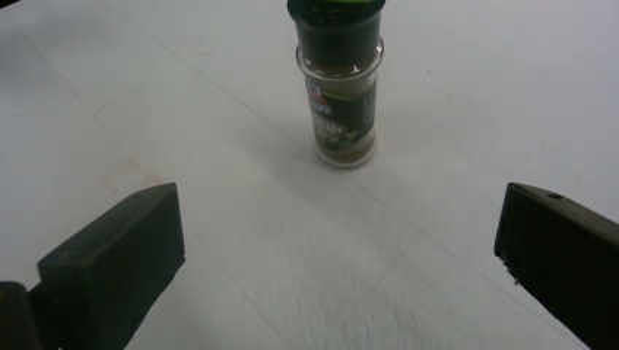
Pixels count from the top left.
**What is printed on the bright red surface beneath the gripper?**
The surface is white, with only faint lines.

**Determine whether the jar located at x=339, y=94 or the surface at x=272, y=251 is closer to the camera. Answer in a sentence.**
Of the two, the jar located at x=339, y=94 and the surface at x=272, y=251, the one nearest the camera is the jar located at x=339, y=94.

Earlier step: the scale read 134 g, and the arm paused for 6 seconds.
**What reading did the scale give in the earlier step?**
134 g

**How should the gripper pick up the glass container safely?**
Close the jaws gently around its body and keep it upright while lifting.

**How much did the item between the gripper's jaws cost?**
Can't tell from the photo.

